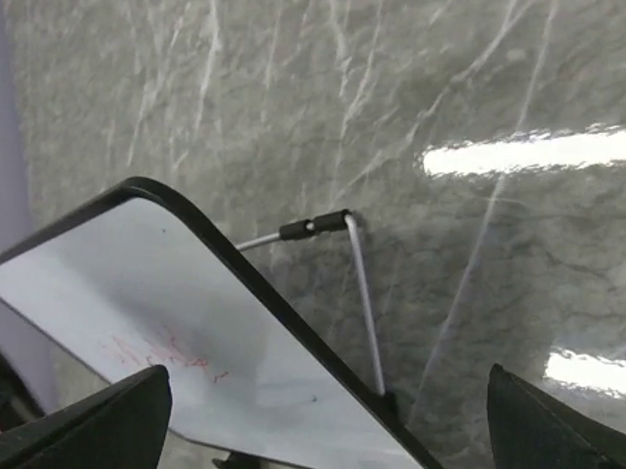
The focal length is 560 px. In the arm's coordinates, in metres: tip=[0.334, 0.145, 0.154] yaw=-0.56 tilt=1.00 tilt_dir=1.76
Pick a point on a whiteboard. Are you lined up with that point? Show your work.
Whiteboard: pixel (166, 314)
Spot straight below the gripper: (569, 307)
Error right in the picture: about -0.127 m
Error up in the picture: about -0.004 m
Picture right, in the arm's axes = (cos(yaw), sin(yaw)) = (cos(-0.56), sin(-0.56)) = (0.847, -0.531)
Picture up, in the arm's axes = (-sin(yaw), cos(yaw)) = (0.531, 0.847)
Move = error right * picture right + error up * picture up = -0.127 * (0.847, -0.531) + (-0.004) * (0.531, 0.847) = (-0.110, 0.064) m
Goal = tip + move = (0.334, 0.145) + (-0.110, 0.064) = (0.224, 0.209) m
Length of the move = sqrt((-0.110)^2 + 0.064^2) = 0.127 m
Lined up (within 0.02 m)? 0.127 >= 0.02, so no
